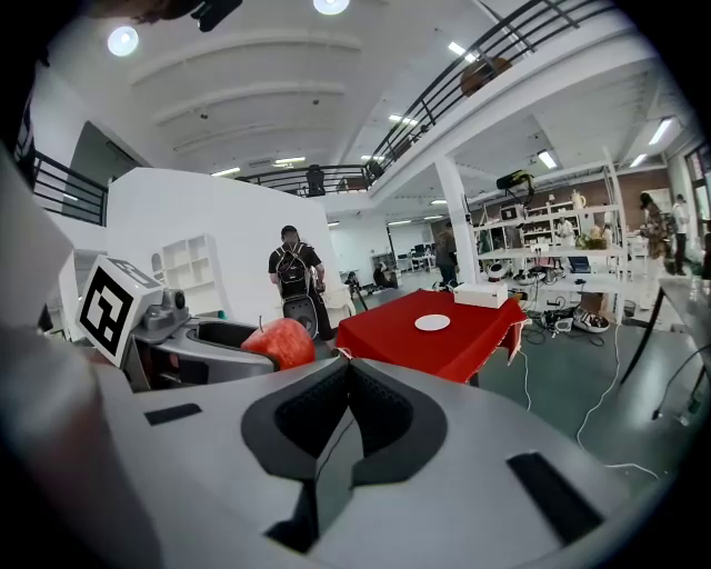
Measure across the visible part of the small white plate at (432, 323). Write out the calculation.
Physical size: about 15.2 cm
Edge pixels: (414, 323), (449, 323)
Size in the image = 449 - 414 = 35 px
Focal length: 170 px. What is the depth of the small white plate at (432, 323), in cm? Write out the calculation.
Depth = focal length * physical size / size in the image = 170 * 15.2 / 35 = 73.8 cm
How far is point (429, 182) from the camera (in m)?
3.781
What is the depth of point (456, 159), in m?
2.667
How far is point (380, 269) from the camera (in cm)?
515.1
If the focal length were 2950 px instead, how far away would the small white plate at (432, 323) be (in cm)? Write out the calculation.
Depth = focal length * physical size / size in the image = 2950 * 15.2 / 35 = 1281.1 cm
